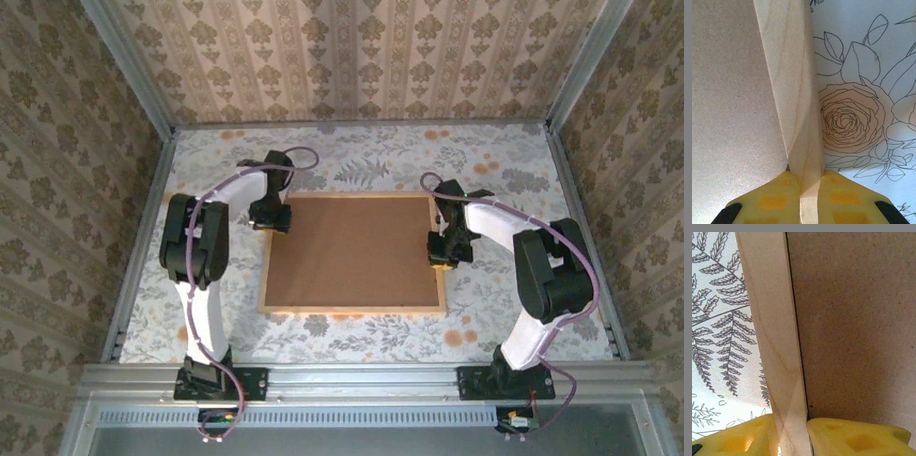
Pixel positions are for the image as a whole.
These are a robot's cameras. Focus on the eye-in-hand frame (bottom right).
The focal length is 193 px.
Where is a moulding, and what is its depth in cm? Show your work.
Position in the image: (775, 331)
Edges: (760, 352), (799, 347)
Span in the image = √((799 − 760)² + (352 − 347)²) = 39 px
Actual span ≈ 1.6 cm
Depth = focal length × actual span ÷ span in the image = 193 × 1.6 ÷ 39 = 7.9 cm
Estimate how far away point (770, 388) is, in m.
0.085
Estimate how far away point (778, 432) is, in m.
0.094
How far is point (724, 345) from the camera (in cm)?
9.1
